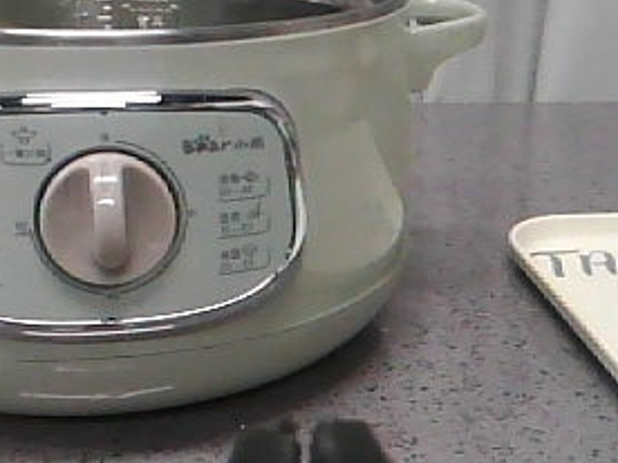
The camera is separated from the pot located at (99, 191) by 30.4 centimeters.
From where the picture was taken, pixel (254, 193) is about 33.0 centimeters away.
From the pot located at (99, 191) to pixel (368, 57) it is 10.8 centimeters.
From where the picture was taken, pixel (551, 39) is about 81.5 centimeters away.
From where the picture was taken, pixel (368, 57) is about 36.4 centimeters away.
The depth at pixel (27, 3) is 51.1 centimeters.
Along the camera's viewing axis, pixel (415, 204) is 59.7 centimeters out.
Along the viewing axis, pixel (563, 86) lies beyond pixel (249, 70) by 50.0 centimeters.
